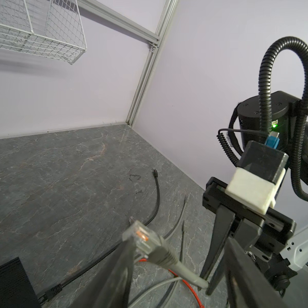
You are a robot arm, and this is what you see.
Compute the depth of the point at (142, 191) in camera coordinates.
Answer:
58.5 centimeters
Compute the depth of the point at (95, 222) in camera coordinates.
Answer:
44.8 centimeters
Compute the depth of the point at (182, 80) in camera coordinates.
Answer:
76.6 centimeters
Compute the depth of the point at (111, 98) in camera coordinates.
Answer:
80.2 centimeters
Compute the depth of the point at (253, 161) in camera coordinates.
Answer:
12.4 centimeters
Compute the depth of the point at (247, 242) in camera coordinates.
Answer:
16.5 centimeters
